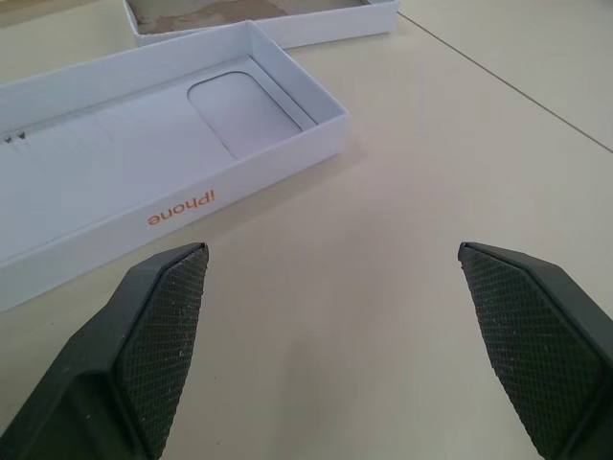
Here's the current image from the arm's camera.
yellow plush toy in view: N
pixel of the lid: [145, 143]
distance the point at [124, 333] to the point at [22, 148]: 18 centimeters
